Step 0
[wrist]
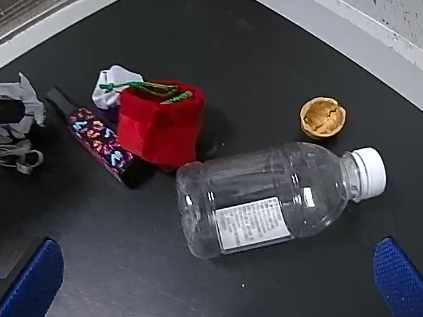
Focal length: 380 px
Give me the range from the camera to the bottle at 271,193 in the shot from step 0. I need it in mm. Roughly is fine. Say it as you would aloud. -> Two hundred nine millimetres
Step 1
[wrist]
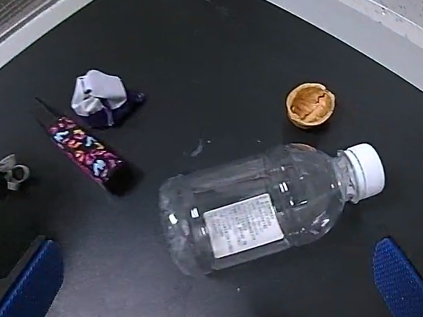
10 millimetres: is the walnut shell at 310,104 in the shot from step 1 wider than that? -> Yep
